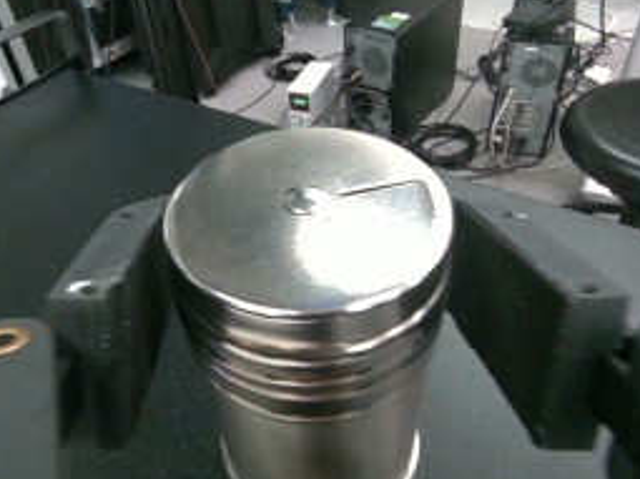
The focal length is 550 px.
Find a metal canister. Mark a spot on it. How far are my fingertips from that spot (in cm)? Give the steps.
Where the fingertips would meet: pixel (303, 238), depth ≈ 11.2 cm
Metal canister: pixel (309, 214), depth ≈ 7.2 cm
Forward = object depth − fingertip depth = 7.2 − 11.2 = -4.0 cm
Right of the fingertips ≈ -0.2 cm
Down from the fingertips ≈ -0.6 cm
Total distance = √(forward² + right² + down²) = √((-4.0)² + (-0.2)² + (-0.6)²) = 4.0 cm
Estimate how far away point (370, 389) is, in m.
0.069
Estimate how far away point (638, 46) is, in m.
1.302
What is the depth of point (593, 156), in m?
0.821
